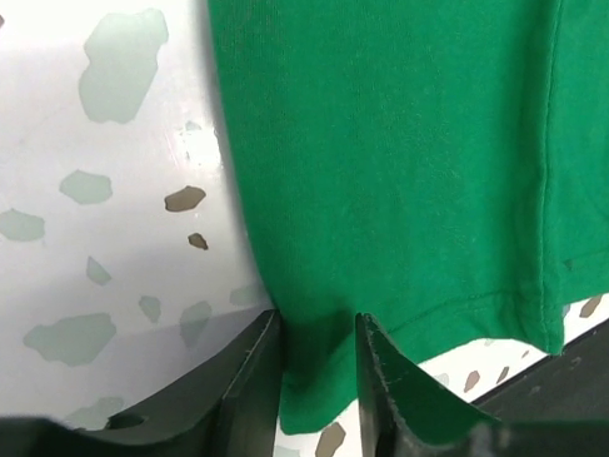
- i need the depth for the point at (439, 232)
Use inches.
- 6.6 inches
- depth from camera for the point at (255, 61)
Use inches.
- 4.9 inches
- Is it more than 10 inches from the camera to the point at (334, 273)? Write 1 for yes and 0 for no.
- 0
- the depth at the point at (450, 25), in inches?
- 5.7 inches
